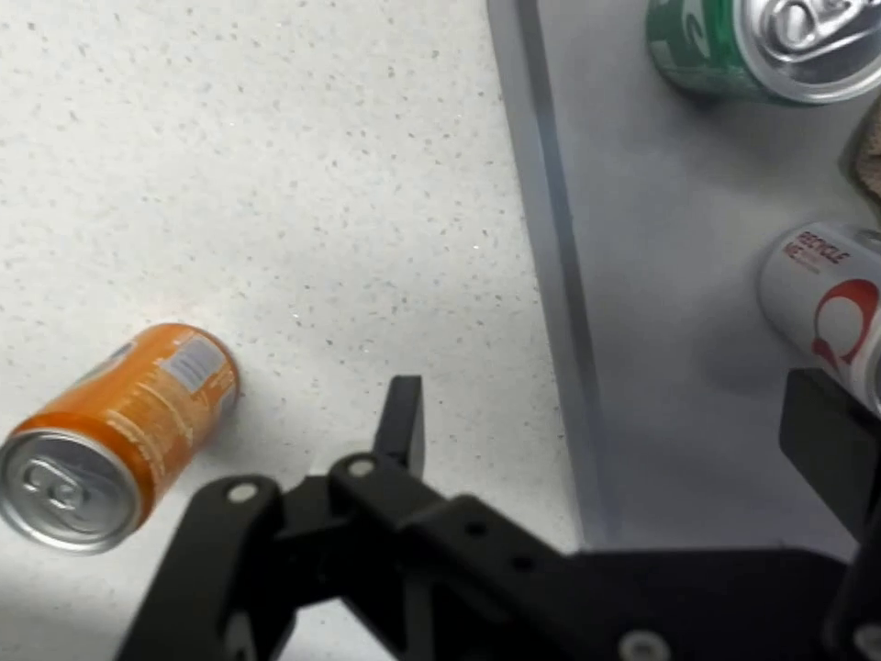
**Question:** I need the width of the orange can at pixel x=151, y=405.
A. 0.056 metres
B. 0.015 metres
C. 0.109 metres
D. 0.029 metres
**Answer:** A

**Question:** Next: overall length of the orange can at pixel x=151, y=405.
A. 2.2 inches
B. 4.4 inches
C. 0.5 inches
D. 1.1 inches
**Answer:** B

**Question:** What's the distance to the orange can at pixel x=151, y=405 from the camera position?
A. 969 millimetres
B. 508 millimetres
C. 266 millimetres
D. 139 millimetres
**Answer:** C

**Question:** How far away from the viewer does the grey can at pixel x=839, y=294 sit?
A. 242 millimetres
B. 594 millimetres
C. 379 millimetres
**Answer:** A

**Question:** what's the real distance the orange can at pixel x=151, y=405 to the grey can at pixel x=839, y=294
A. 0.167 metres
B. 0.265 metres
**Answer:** B

